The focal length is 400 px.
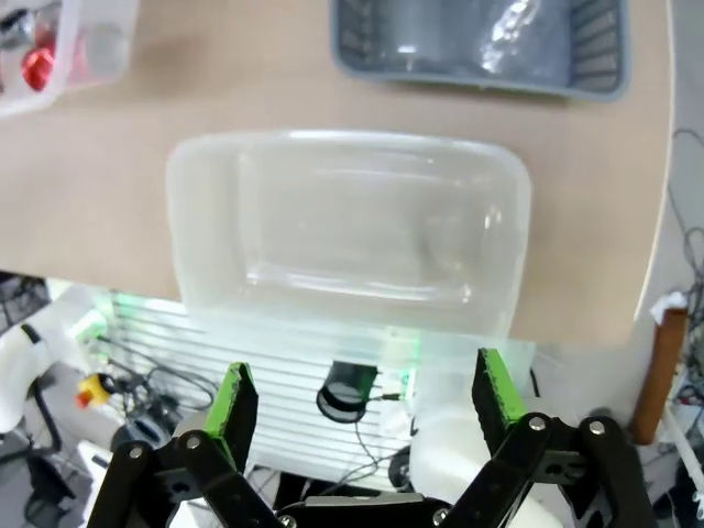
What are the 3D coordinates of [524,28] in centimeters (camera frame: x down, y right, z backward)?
(-24.1, 17.0, -31.7)

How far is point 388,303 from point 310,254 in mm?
105

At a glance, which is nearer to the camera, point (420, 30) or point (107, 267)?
point (420, 30)

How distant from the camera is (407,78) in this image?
257 millimetres

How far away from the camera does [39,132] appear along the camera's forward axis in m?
0.487

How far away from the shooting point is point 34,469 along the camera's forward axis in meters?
1.872

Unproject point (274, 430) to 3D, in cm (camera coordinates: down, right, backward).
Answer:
(32.8, -16.1, -77.2)

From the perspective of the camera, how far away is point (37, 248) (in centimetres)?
57.2

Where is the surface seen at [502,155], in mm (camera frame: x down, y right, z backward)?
(-90, 116, -285)

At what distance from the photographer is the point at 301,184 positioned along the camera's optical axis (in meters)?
0.429

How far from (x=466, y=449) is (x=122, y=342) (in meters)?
0.749

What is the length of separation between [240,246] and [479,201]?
0.282 m

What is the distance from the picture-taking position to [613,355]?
1334 mm

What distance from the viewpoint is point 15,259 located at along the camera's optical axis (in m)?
0.605

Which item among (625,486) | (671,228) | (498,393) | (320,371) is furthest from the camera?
(671,228)

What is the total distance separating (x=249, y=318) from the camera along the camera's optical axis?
443mm

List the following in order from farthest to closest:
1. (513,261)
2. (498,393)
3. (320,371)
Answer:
(320,371) > (513,261) > (498,393)

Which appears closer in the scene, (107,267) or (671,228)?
(107,267)

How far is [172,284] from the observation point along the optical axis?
0.519 meters

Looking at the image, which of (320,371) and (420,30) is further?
(320,371)

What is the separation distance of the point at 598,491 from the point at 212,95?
1.576 ft

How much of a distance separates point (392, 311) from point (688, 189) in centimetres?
138.4

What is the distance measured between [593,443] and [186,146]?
37.4 cm
